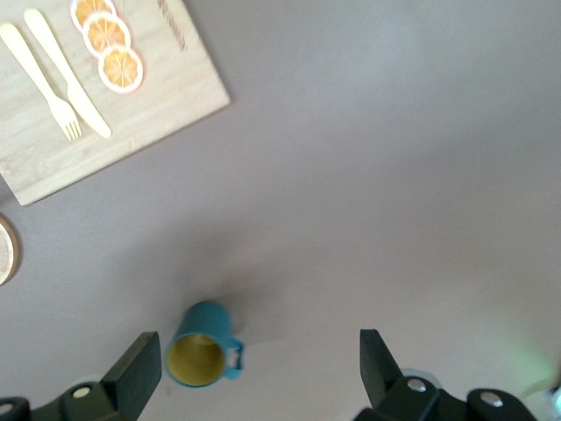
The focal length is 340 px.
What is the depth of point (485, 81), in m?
0.486
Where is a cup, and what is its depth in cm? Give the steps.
Position in the image: (199, 348)
Endpoints: (204, 302), (204, 386)
Apparent size = 386 - 302 = 84 px
Real size ≈ 11.7 cm
Distance from the camera = focal length · real size / apparent size = 340 · 11.7 / 84 = 47.4 cm
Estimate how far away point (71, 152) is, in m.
0.460
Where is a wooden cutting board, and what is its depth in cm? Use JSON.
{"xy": [181, 89], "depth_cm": 45.8}
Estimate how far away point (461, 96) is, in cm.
48.9
